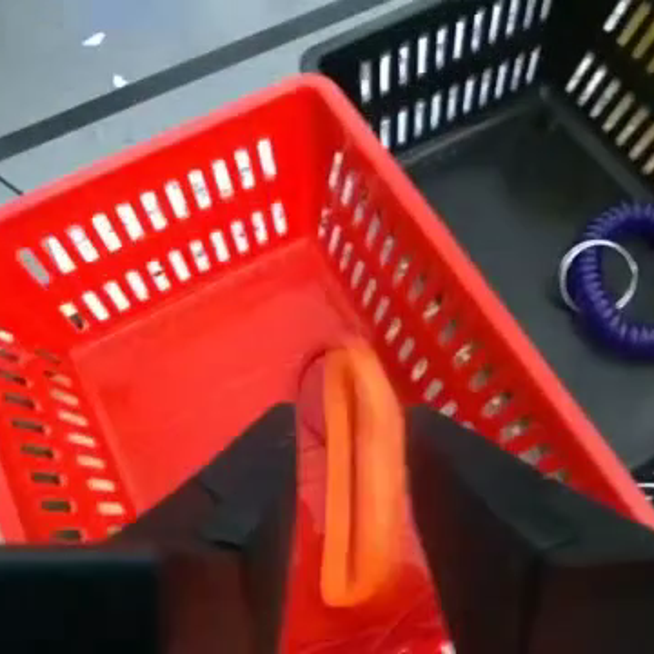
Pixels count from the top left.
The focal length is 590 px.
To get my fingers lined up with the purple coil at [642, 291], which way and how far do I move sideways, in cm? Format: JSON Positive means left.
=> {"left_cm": -10.1}
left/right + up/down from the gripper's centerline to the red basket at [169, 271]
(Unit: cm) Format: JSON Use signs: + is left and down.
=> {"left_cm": 5.2, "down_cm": -1.0}
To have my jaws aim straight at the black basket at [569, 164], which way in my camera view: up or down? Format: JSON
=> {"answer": "up"}
